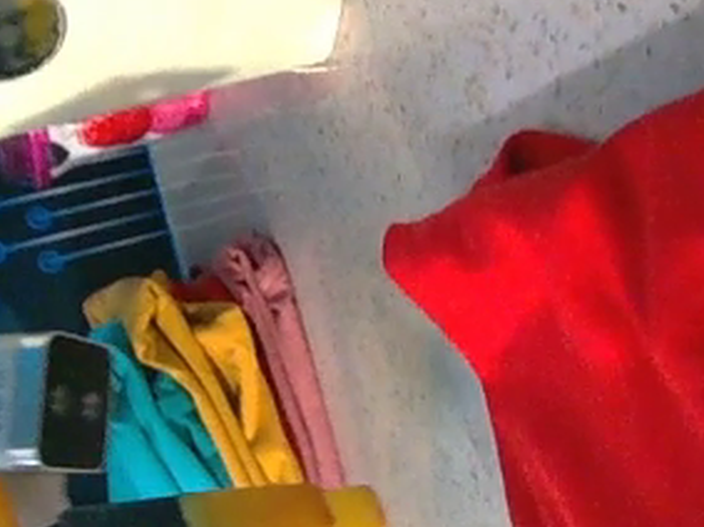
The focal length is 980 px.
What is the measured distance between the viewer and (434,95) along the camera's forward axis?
299 millimetres

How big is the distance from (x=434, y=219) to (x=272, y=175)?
0.792 feet

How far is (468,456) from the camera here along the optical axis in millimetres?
351

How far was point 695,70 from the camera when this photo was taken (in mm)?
187

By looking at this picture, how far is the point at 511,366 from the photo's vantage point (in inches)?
10.08

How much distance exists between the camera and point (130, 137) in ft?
1.803

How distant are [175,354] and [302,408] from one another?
69mm

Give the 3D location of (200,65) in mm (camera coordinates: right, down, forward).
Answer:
(-53, -70, 344)

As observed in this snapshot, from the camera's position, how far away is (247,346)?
492mm

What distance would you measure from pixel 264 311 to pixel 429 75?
9.21 inches

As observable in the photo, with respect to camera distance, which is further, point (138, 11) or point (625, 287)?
point (138, 11)

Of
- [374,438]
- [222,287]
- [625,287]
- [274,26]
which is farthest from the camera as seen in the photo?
[222,287]

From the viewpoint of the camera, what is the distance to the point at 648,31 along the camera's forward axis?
197 millimetres

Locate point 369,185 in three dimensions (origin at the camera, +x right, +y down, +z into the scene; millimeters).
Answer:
(7, -30, 368)

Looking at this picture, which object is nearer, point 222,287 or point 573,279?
point 573,279

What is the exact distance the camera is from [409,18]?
29.9 cm

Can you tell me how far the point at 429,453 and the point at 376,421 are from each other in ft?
0.182

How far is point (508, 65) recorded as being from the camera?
0.829ft

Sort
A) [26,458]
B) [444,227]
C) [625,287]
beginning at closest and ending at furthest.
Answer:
[625,287] → [444,227] → [26,458]

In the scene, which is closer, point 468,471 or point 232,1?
point 232,1

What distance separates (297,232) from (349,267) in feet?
0.209

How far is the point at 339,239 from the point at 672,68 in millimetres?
236

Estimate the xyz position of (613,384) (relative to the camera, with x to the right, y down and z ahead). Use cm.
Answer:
(5.4, 2.5, 20.0)
